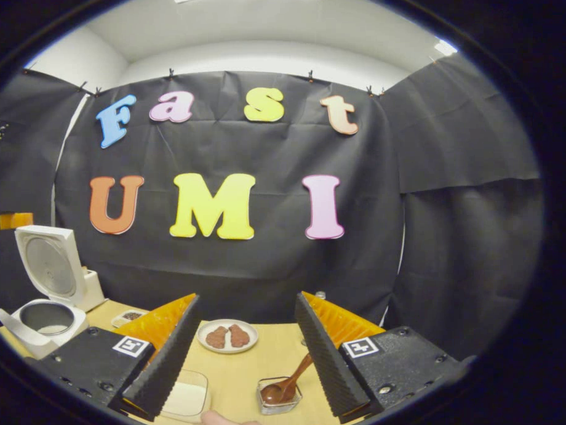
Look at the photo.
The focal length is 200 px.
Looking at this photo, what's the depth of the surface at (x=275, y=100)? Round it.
about 0.85 m

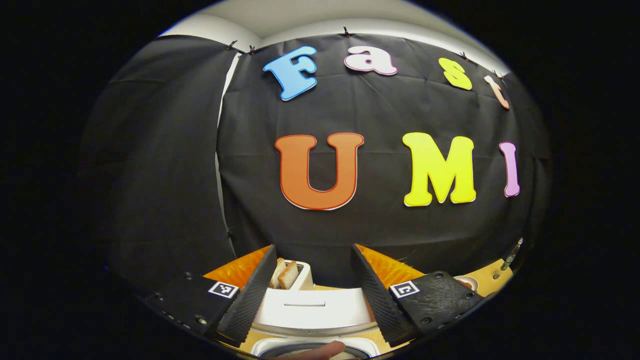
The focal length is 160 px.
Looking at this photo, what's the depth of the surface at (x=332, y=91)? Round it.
about 0.53 m

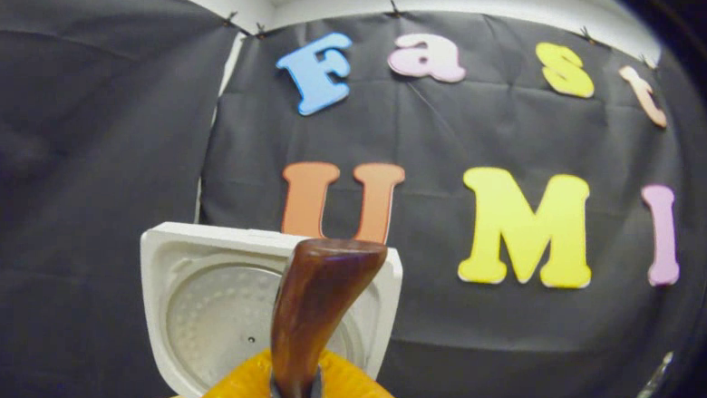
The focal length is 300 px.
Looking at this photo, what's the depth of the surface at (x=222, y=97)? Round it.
about 0.86 m

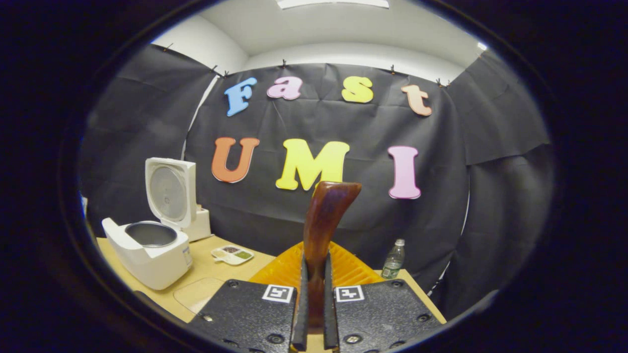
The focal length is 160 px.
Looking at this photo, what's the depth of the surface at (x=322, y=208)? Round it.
about 0.09 m

